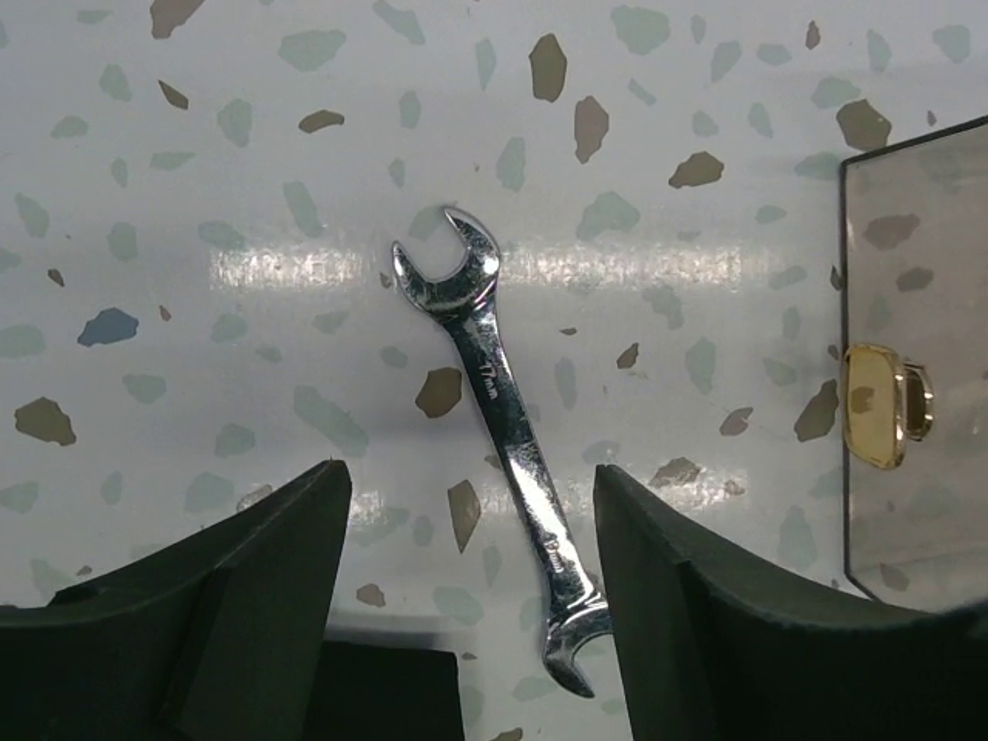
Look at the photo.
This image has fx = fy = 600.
### Is the pointing axis of your fingers within 2 cm of the spanner located at column 460, row 300? Format: JSON
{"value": true}

### How far must I push the gripper forward so the fingertips line up with the spanner located at column 460, row 300 in centimetres? A rough figure will do. Format: JSON
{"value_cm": 7}

